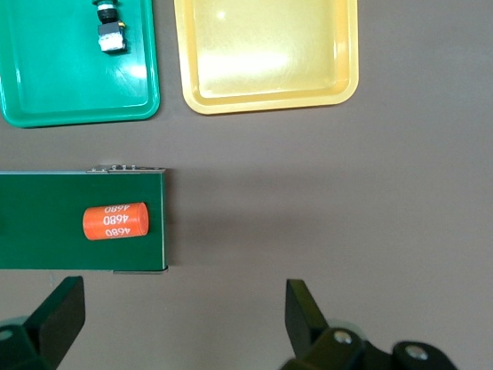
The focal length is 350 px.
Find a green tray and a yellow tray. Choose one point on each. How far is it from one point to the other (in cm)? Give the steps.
Green tray: pixel (55, 78), depth ≈ 55.1 cm
Yellow tray: pixel (266, 16), depth ≈ 52.7 cm
Difference in the image plane ≈ 34.8 cm
Depth difference = 55.1 − 52.7 = 2.4 cm
Distance = √(difference in the image plane² + depth difference²) = √(34.8² + 2.4²) = 34.9 cm
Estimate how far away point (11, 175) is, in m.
0.503
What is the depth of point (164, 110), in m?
0.552
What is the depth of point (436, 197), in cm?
55.7
